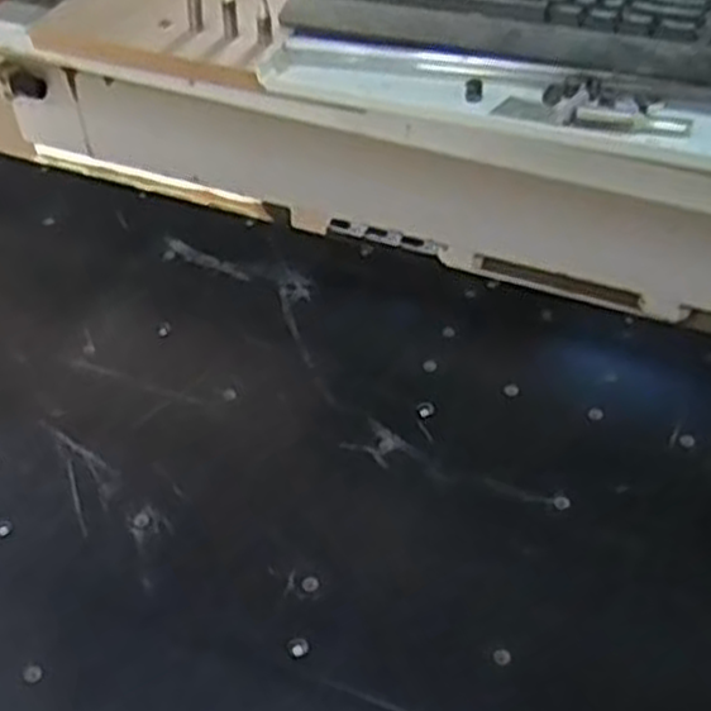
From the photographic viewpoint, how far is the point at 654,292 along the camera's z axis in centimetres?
118.9

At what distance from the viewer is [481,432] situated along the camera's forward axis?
0.750m

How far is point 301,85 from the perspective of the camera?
74.7 centimetres

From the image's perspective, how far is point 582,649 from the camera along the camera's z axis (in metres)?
0.606

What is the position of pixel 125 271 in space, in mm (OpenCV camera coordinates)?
(-221, -76, 897)

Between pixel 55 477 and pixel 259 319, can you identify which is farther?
pixel 259 319

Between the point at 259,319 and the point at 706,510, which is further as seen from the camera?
the point at 259,319

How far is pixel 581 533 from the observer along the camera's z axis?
675mm

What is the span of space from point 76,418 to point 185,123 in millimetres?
693

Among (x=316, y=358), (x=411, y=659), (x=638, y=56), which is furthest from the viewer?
(x=316, y=358)

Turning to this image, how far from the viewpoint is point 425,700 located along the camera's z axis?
58.1 centimetres

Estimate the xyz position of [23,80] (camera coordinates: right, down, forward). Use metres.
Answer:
(-0.466, -0.373, 1.340)

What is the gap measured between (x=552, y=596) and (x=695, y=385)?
0.248 metres

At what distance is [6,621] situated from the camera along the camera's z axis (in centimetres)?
61.2

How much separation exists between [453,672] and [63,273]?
53.8 centimetres

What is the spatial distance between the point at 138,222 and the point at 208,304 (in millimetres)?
151

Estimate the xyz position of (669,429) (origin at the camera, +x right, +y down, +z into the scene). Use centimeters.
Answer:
(24.8, 6.3, 75.0)

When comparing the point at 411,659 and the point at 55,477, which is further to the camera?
the point at 55,477

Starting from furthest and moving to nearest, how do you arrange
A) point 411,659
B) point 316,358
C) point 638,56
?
point 316,358 > point 638,56 > point 411,659

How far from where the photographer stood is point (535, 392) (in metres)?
0.776

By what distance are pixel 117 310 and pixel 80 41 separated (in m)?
0.256

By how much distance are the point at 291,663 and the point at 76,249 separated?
0.502 meters

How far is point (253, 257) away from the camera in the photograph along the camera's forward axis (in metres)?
0.908
